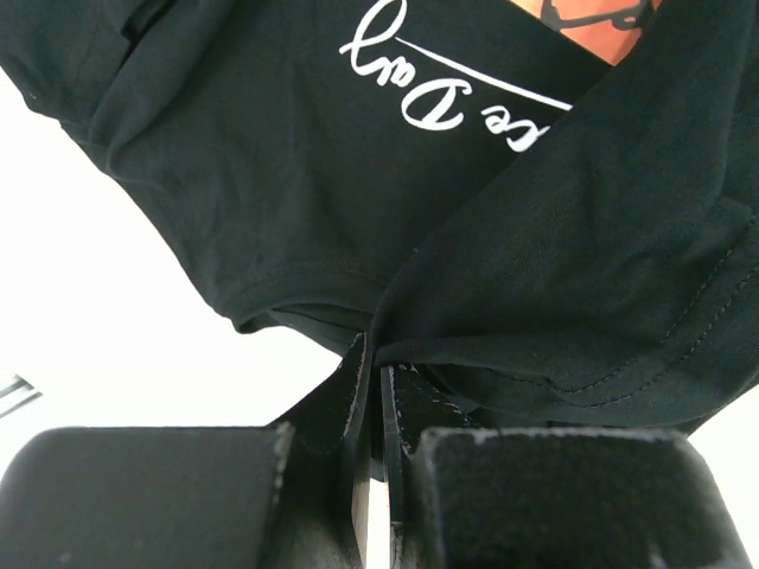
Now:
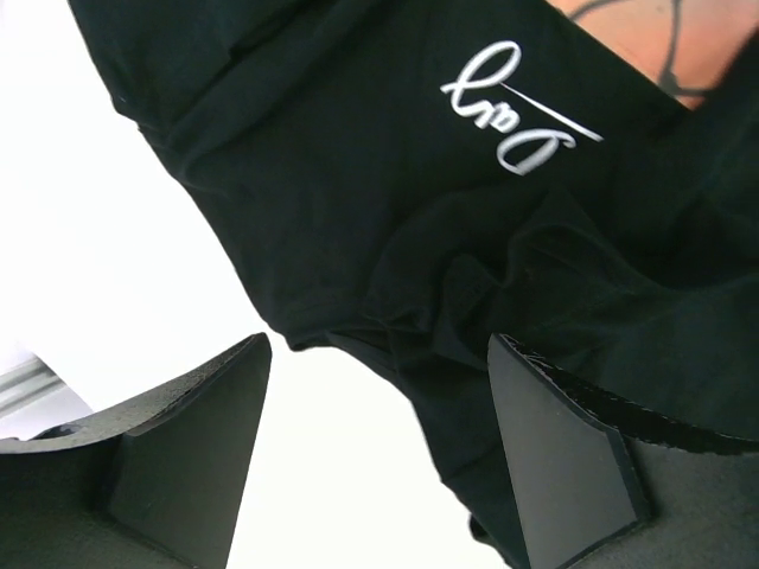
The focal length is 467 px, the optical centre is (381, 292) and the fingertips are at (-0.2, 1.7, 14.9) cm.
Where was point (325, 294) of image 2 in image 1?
[261, 271]
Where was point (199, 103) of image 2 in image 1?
[109, 91]
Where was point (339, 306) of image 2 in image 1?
[279, 282]
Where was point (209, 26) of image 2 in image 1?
[100, 11]
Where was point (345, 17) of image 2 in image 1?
out of view
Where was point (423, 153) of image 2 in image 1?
[333, 118]
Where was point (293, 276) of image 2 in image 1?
[230, 258]
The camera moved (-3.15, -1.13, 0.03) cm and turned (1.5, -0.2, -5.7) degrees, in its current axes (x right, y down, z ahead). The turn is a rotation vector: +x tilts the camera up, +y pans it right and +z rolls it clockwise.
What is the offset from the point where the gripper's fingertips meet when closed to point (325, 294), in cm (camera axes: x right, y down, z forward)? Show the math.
Same point in image 1: (261, 271)
Lens distortion: small
Without the rotation = (261, 271) rotated by (-1.5, 0.2, 5.7) degrees = (265, 272)
Disparity in x = 265 - 325 = -60 px
Pixels from centre = 265 - 381 = -116 px
Depth = (focal length × move right - pixels from centre × move ahead) / disparity = (467 × (-3.15) - (-116) × 0.03) / (-60) = (-1471.05 - (-3.48)) / (-60) = -1467.57 / (-60) = 24.5 cm
Right of the camera = (x - centre x) × depth / focal length = (325 - 381) × 24.5 / 467 = -2.9 cm
Down from the camera = (y - centre y) × depth / focal length = (294 - 292) × 24.5 / 467 = 0.1 cm
From the fingertips = (right, down, depth) - fingertips = (-2.9, 0.1, 24.5) - (-0.2, 1.7, 14.9) = (-2.7, -1.6, 9.6) cm
Is that point where the fingertips would close? no
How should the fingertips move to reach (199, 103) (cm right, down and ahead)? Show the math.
Same point in image 1: (109, 91)
Lens distortion: small
Without the rotation = (109, 91) rotated by (-1.5, 0.2, 5.7) degrees = (135, 80)
Disparity in x = 135 - 199 = -64 px
Pixels from centre = 135 - 381 = -246 px
Depth = (focal length × move right - pixels from centre × move ahead) / disparity = (467 × (-3.15) - (-246) × 0.03) / (-64) = (-1471.05 - (-7.38)) / (-64) = -1463.67 / (-64) = 22.9 cm
Right of the camera = (x - centre x) × depth / focal length = (199 - 381) × 22.9 / 467 = -8.9 cm
Down from the camera = (y - centre y) × depth / focal length = (103 - 292) × 22.9 / 467 = -9.3 cm
From the fingertips = (right, down, depth) - fingertips = (-8.9, -9.3, 22.9) - (-0.2, 1.7, 14.9) = (-8.7, -11.0, 8.0) cm
Is that point where the fingertips would close? no
